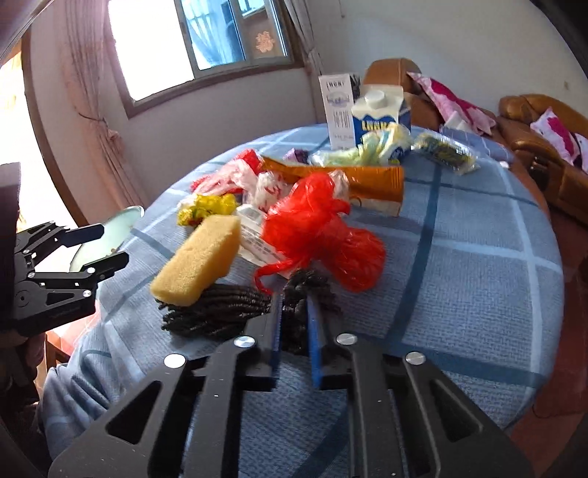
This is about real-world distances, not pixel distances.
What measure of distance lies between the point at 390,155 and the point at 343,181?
0.12 meters

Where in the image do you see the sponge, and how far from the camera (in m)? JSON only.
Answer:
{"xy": [200, 254], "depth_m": 0.141}

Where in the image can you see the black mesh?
(221, 309)

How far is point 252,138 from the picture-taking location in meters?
1.74

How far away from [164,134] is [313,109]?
5.646 feet

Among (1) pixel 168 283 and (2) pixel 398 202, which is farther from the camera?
(2) pixel 398 202

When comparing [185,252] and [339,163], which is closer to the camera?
[185,252]

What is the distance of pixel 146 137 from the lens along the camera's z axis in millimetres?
1056

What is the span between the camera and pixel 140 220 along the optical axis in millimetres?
305

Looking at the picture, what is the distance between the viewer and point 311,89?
2.10 m

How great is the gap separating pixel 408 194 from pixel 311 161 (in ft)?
0.38

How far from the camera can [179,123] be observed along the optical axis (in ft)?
3.96

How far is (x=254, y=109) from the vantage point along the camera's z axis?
64.88 inches

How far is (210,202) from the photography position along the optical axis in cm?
20.8

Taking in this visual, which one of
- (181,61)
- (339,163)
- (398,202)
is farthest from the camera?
(181,61)

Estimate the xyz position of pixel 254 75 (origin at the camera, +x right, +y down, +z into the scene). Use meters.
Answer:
(-0.303, -1.392, 1.525)

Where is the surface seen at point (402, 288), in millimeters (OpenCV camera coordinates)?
(77, 33, 141)

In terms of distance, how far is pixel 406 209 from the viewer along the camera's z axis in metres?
0.20

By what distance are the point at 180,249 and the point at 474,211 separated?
26.9 cm
